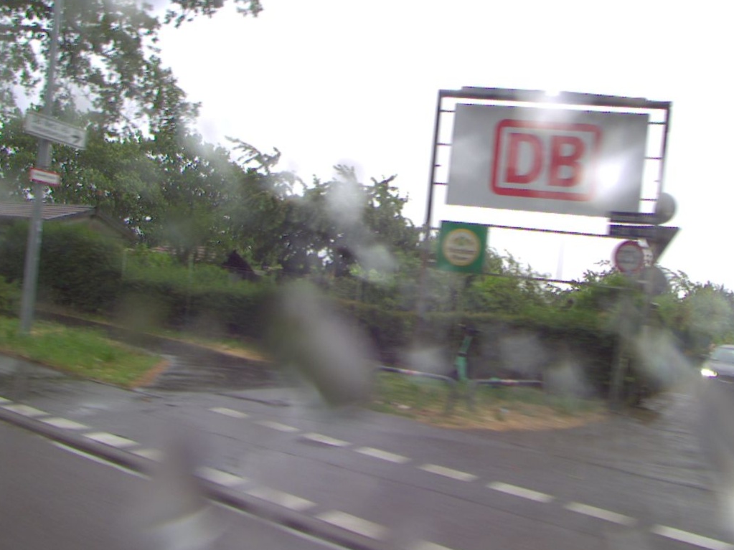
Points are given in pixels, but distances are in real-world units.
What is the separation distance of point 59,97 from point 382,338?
44.2 ft

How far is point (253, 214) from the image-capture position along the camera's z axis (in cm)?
3028

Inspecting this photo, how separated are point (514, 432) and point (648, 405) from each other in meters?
6.62

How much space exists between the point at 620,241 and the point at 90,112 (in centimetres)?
1534

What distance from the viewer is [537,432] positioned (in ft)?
26.9

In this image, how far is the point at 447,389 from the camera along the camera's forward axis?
434 inches

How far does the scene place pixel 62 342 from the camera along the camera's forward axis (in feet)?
36.6

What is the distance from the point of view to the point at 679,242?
1193 cm

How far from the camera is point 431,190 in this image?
14551mm

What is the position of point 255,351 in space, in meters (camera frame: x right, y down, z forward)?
(-2.26, 1.52, 14.49)

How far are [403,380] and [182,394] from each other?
184 inches

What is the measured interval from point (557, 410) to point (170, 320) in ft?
37.1

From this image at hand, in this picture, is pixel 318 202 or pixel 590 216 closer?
pixel 590 216

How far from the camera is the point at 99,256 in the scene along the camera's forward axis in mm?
19774

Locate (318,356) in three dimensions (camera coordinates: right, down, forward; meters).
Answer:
(-0.99, 1.61, 14.44)

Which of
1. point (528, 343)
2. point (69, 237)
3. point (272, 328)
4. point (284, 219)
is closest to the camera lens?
point (528, 343)

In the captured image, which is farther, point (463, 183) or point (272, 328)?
point (272, 328)

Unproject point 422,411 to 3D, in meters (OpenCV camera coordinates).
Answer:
(0.72, 1.69, 8.97)

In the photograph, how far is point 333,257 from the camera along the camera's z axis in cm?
3107

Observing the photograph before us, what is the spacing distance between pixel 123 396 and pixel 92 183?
5612 cm

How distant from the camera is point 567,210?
14.1 m

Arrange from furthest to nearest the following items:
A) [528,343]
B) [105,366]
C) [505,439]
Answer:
[528,343] → [105,366] → [505,439]

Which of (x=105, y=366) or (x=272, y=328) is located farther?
(x=272, y=328)
